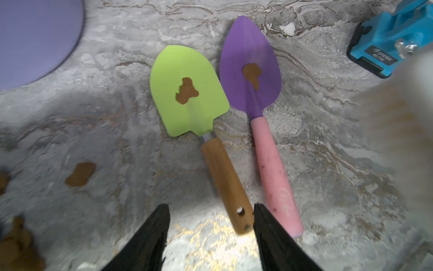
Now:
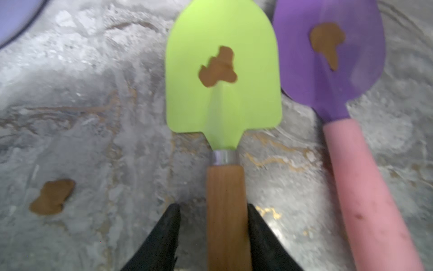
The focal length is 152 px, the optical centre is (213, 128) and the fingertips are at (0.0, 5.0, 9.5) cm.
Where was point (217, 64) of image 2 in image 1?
[185, 88]
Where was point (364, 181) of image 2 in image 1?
[265, 148]
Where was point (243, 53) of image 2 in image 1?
[198, 79]
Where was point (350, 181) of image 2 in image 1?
[259, 149]
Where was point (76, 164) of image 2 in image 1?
[96, 152]
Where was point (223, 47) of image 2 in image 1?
[185, 78]
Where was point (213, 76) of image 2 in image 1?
[185, 96]
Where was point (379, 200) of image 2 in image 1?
[271, 156]
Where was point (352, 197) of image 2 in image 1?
[260, 158]
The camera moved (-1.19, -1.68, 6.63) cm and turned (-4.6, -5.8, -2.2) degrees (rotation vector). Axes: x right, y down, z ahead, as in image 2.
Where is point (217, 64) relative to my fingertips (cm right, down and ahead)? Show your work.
Match in image 1: (185, 88)
Lens distortion: small, but non-square pixels can throw off triangulation
Estimated depth ≈ 9.8 cm
Right of the camera ≈ 0.3 cm
Down from the camera ≈ -3.9 cm
From the fingertips = (right, down, depth) - fingertips = (0.3, -3.9, 9.8) - (0.0, 5.0, 9.5) = (0.3, -8.9, 0.3) cm
Between the fingers? no
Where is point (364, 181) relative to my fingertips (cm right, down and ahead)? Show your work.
Match in image 1: (265, 148)
Lens distortion: small
With the camera's turn undone = (265, 148) rotated by (4.6, 5.8, 2.2) degrees = (282, 139)
Parallax in x = 282 - 364 = -82 px
Pixels from centre = 282 - 213 = 69 px
Depth = (focal length × move right - pixels from centre × move ahead) / parallax = (152 × (-1.19) - 69 × 6.63) / (-82) = (-180.88 - 457.47) / (-82) = -638.35 / (-82) = 7.8 cm
Right of the camera ≈ 7.8 cm
Down from the camera ≈ 2.5 cm
From the fingertips = (right, down, depth) - fingertips = (7.8, 2.5, 7.8) - (0.0, 5.0, 9.5) = (7.8, -2.5, -1.7) cm
Between the fingers? no
